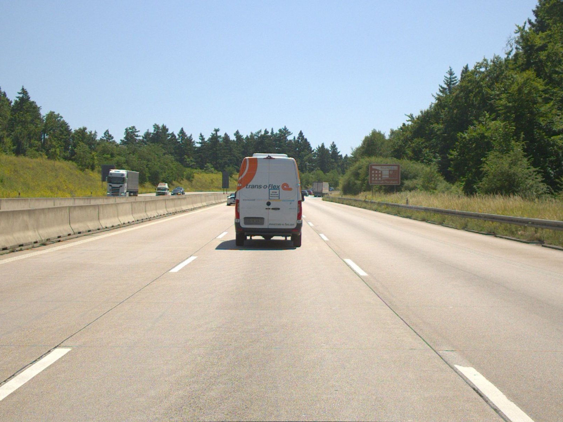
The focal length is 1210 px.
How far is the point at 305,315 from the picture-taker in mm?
15590

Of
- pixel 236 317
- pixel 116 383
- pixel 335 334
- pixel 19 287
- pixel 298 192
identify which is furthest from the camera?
pixel 298 192

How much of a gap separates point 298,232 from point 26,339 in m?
20.8

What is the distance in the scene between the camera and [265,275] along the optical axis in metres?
23.0

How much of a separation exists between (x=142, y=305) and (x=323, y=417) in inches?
339

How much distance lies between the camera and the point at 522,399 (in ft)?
30.2

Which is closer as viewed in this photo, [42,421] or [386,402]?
[42,421]

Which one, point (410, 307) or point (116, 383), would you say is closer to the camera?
point (116, 383)

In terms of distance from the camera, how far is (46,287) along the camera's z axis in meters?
19.2

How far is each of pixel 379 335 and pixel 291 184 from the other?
20.0 meters

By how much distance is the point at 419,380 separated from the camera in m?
10.0

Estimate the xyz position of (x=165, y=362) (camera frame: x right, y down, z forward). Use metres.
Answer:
(-1.06, 1.37, 11.01)

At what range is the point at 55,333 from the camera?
13115 mm

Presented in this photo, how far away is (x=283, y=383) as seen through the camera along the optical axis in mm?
9858

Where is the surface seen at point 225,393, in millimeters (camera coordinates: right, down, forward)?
(-437, 1411, 9366)

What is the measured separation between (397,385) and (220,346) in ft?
9.22

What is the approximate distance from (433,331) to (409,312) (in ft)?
6.95

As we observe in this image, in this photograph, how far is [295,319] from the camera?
49.3 feet

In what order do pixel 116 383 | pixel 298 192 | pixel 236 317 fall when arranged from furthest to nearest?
pixel 298 192, pixel 236 317, pixel 116 383

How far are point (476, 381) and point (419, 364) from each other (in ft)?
3.75

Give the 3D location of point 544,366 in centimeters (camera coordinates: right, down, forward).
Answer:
(241, 142, 1107)

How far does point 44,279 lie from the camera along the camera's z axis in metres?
21.1

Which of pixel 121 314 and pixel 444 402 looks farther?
pixel 121 314
